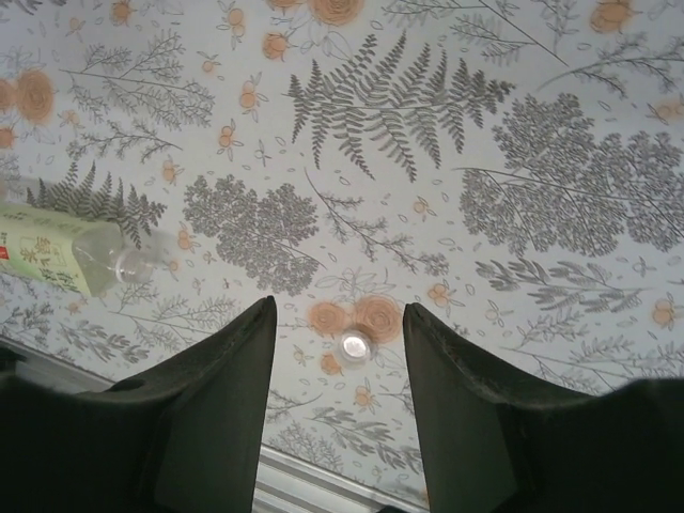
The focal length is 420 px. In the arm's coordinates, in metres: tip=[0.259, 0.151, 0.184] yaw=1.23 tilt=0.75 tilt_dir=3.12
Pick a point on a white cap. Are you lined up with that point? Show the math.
White cap: at (354, 344)
Going straight down, the gripper lands at: (408, 244)
Error right in the picture ~ -0.040 m
Error up in the picture ~ -0.081 m
Picture right, in the arm's axes = (cos(yaw), sin(yaw)) = (cos(1.23), sin(1.23)) = (0.334, 0.942)
Picture up, in the arm's axes = (-sin(yaw), cos(yaw)) = (-0.942, 0.334)
Move = error right * picture right + error up * picture up = -0.040 * (0.334, 0.942) + (-0.081) * (-0.942, 0.334) = (0.063, -0.065) m
Target = tip + move = (0.259, 0.151) + (0.063, -0.065) = (0.322, 0.086) m
Length of the move = sqrt(0.063**2 + (-0.065)**2) = 0.091 m
Lined up (within 0.02 m)? 0.091 >= 0.02, so no
